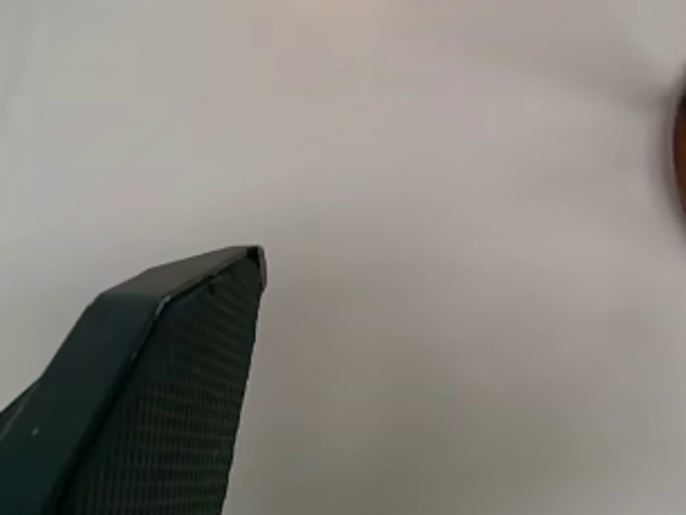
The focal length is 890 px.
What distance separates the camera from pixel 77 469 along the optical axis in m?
0.07

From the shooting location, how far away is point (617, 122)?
0.25 meters

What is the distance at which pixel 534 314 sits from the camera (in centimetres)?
22.9

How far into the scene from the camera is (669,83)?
247 millimetres

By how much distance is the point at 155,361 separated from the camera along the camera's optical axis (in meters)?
0.08

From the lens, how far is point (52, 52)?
0.34m

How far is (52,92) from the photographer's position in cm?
33.0

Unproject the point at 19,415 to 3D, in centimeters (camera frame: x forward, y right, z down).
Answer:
(7.0, -2.4, 1.2)

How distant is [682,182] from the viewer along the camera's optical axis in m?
0.23

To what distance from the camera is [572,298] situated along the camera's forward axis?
22.9 cm

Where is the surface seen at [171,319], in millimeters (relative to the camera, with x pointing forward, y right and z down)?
(79, -14, 5)
